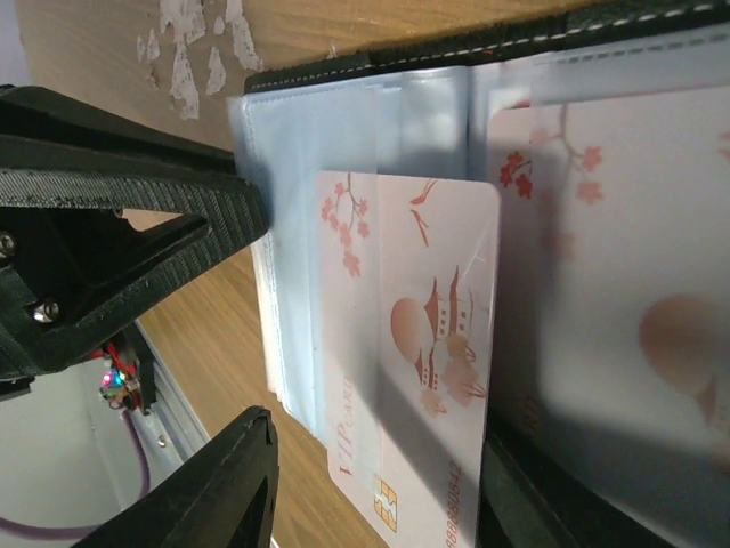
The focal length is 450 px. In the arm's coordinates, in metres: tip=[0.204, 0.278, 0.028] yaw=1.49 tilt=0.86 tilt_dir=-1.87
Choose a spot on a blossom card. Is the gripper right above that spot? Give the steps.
Blossom card: pixel (411, 343)
Spot straight below the gripper: (384, 421)
Error right in the image ~ 0.008 m
Error up in the image ~ 0.022 m
Image right, in the arm's axes = (cos(yaw), sin(yaw)) = (cos(1.49), sin(1.49)) = (0.081, 0.997)
Image up, in the arm's axes = (-sin(yaw), cos(yaw)) = (-0.997, 0.081)
Move = error right * image right + error up * image up = 0.008 * (0.081, 0.997) + 0.022 * (-0.997, 0.081) = (-0.021, 0.010) m
Goal = tip + move = (0.204, 0.278) + (-0.021, 0.010) = (0.183, 0.288) m
Length of the move = sqrt((-0.021)**2 + 0.010**2) = 0.023 m
Lined up (within 0.02 m)? 0.023 >= 0.02, so no
